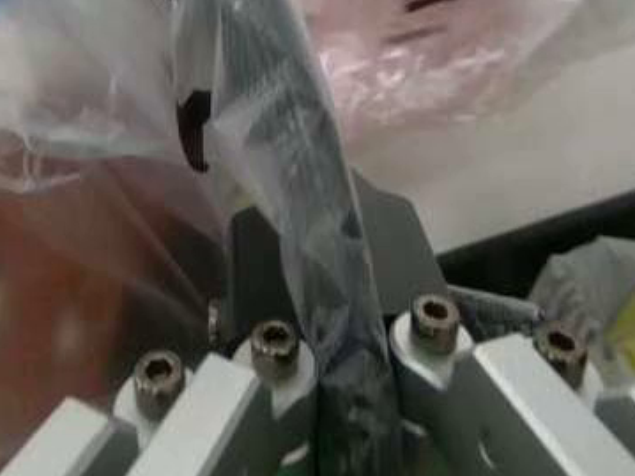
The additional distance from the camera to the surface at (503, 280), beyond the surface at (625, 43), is 20 cm.
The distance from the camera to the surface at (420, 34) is 30 cm.
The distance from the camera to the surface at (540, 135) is 41 cm.
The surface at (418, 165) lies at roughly 43 cm from the camera.
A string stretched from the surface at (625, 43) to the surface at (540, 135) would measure 16 cm.
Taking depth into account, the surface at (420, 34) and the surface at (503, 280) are 21 cm apart.
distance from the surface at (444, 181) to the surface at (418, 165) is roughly 2 cm
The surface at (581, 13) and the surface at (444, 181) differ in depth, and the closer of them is the surface at (581, 13).
